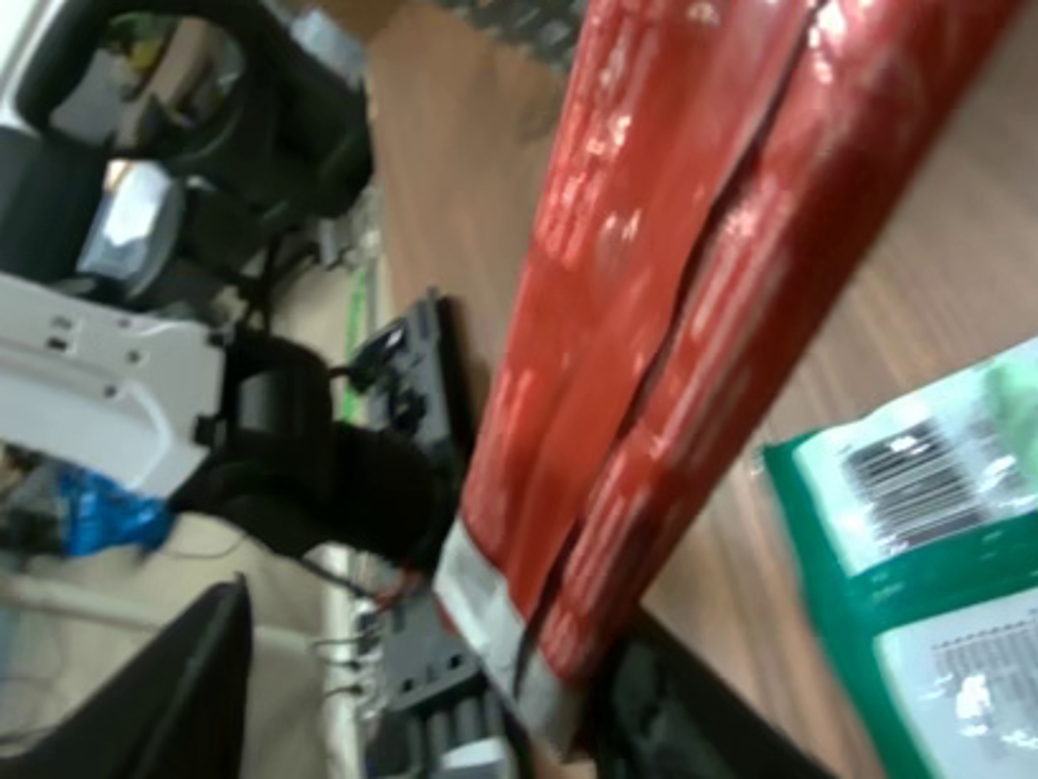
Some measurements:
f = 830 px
Wider than 6.9 centimeters? I mean the barcode at (914,485).
Answer: nope
Checking: how far is the barcode at (914,485) from my camera right now (centimetres)? Answer in a sentence.
Answer: The depth is 26.4 centimeters.
